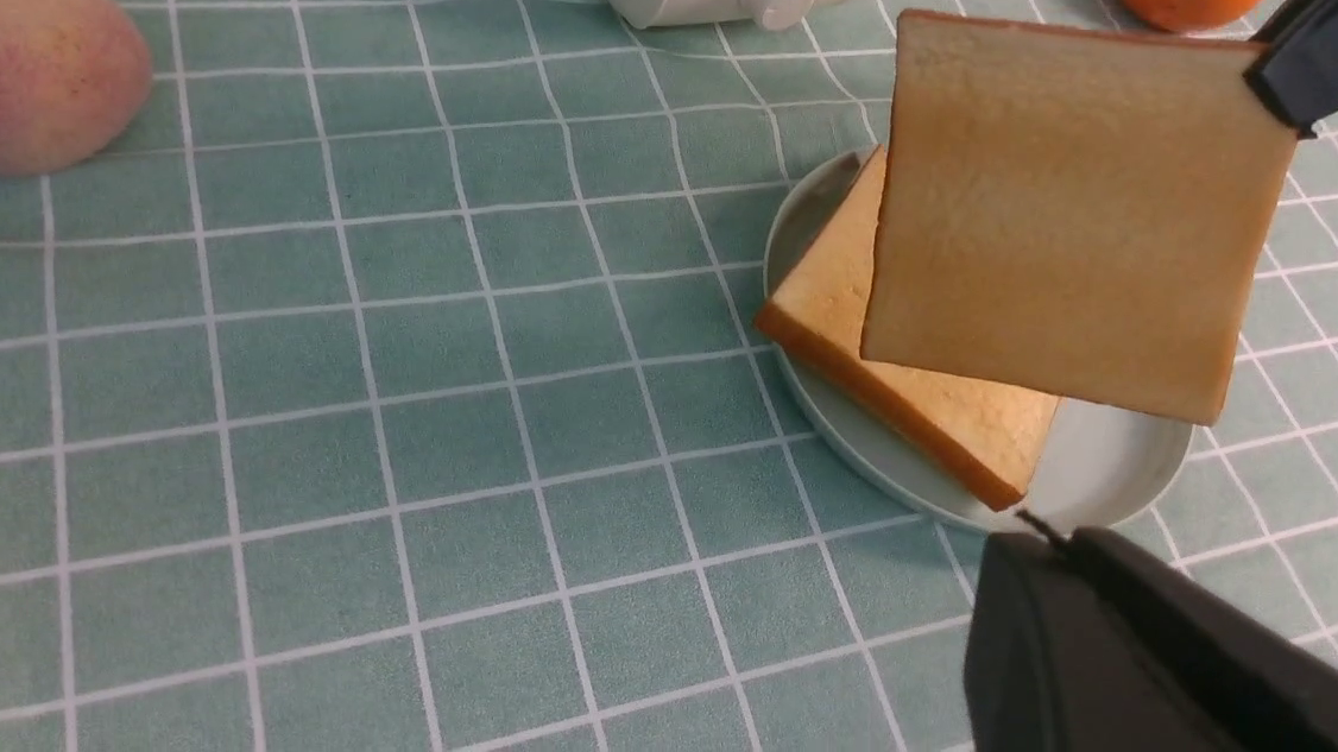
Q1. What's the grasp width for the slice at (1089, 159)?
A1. 10.5 cm

